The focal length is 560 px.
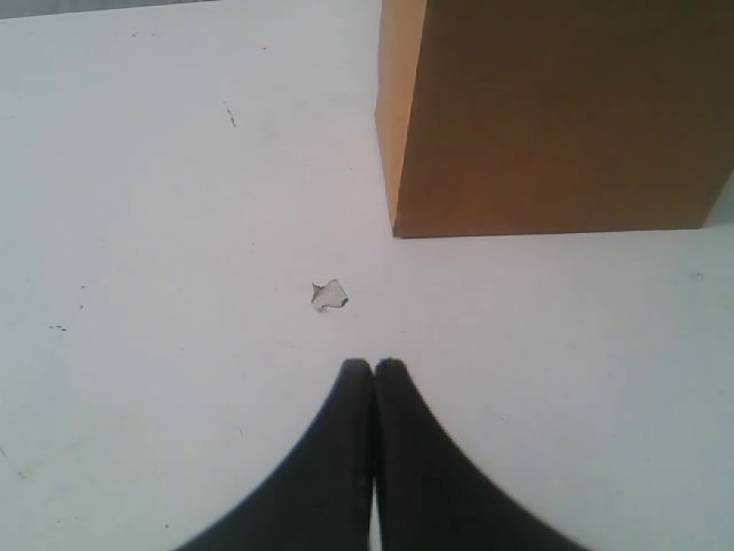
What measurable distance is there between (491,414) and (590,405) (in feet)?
0.166

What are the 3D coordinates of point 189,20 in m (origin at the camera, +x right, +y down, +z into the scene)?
(-0.211, -0.276, 0.685)

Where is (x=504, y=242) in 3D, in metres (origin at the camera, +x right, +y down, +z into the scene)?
(0.093, -0.005, 0.377)

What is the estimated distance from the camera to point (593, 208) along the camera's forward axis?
362 mm

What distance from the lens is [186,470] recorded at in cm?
25.6

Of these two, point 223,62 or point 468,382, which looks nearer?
point 468,382

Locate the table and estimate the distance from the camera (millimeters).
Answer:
(149, 229), 385 millimeters

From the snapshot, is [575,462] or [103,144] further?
[103,144]

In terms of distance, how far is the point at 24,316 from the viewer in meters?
0.324

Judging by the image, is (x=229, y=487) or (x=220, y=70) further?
(x=220, y=70)

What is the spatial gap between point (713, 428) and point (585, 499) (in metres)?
0.081

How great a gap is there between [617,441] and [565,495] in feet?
0.135

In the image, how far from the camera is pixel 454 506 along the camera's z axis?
67mm

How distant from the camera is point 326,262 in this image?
0.361m

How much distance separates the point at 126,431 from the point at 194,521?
0.059 metres

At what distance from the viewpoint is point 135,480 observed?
0.828 ft

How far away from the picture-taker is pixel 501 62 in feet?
0.910

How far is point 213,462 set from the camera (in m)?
0.259
